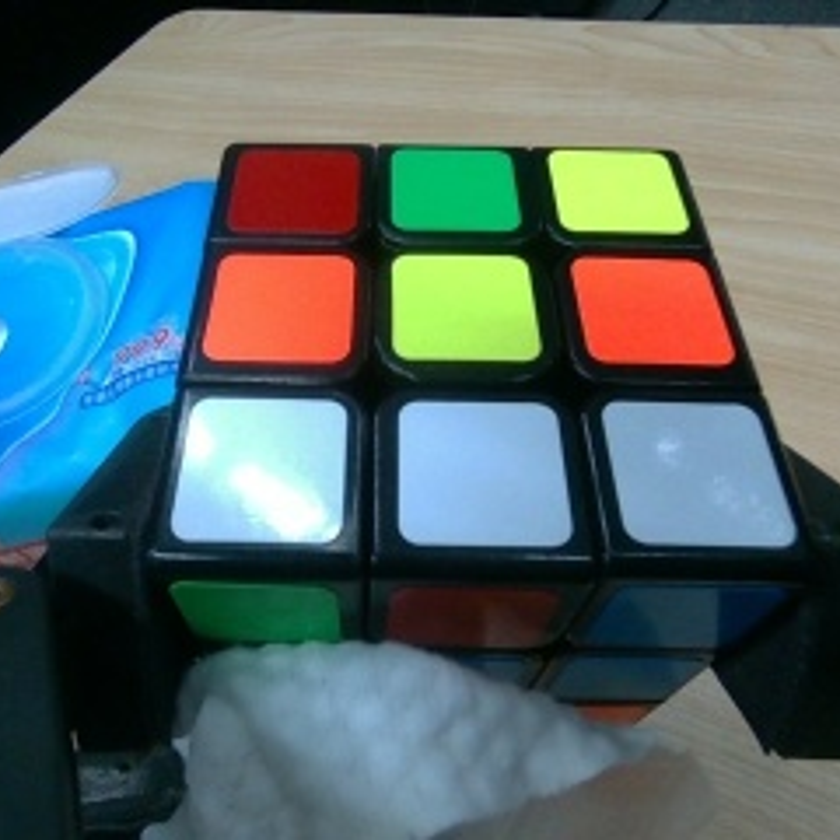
If a robot misplaced the colour cube seen at (481, 481) onto the white tissue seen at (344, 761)'s location, which direction in the image fixes it, right or left?
Answer: right
If the screen darkens row by row starting at the top, which of the colour cube seen at (481, 481) or the white tissue goes dark first?
Answer: the colour cube
If a waterline drawn on the image rose steadily from its bottom edge, which of the white tissue or the colour cube seen at (481, 481) would it reach last?
Answer: the colour cube
